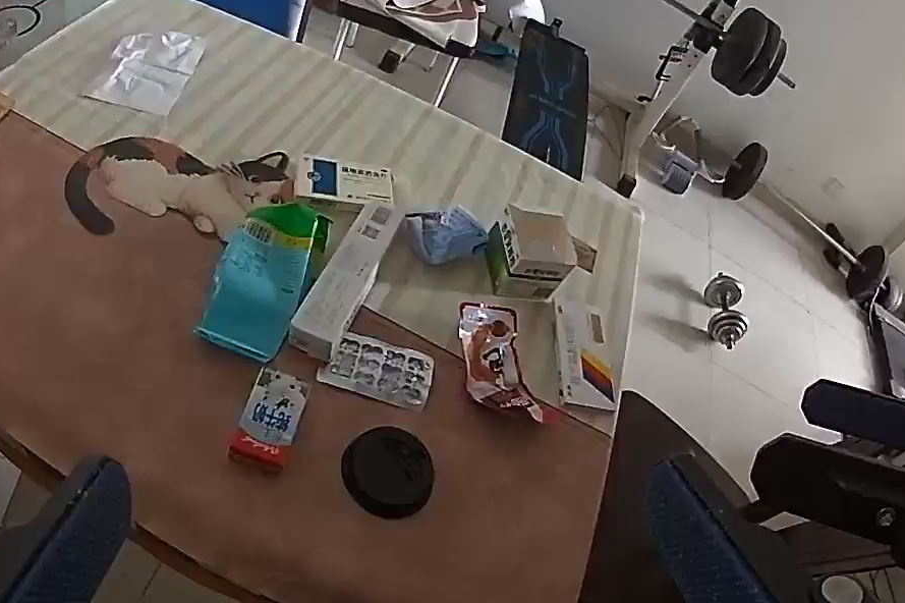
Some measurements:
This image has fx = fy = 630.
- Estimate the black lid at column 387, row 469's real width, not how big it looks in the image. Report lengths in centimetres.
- 8.7 cm
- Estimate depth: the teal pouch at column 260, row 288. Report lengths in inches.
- 23.7 in
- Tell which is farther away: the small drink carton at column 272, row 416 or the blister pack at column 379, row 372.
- the blister pack
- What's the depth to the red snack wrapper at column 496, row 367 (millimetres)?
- 655 mm
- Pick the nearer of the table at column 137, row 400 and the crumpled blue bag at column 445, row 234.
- the table
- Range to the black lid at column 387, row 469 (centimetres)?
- 54.8 cm
